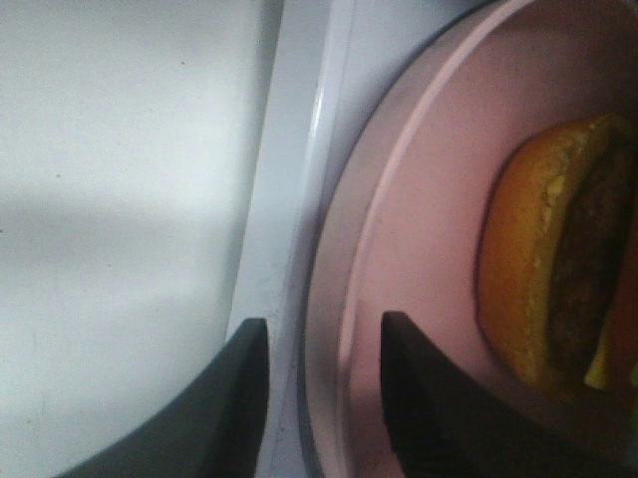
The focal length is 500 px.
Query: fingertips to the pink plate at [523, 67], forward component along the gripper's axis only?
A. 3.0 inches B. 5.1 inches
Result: A
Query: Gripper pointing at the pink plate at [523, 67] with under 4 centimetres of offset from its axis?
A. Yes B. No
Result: B
